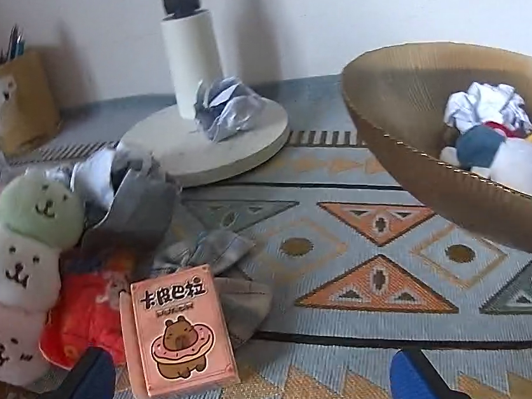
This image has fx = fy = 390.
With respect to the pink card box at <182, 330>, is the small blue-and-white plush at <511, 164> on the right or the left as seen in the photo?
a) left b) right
b)
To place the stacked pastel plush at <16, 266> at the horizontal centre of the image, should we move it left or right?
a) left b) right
b)
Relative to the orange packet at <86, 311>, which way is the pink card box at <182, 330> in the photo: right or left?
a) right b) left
a)
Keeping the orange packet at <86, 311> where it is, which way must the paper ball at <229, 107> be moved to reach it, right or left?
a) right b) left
b)
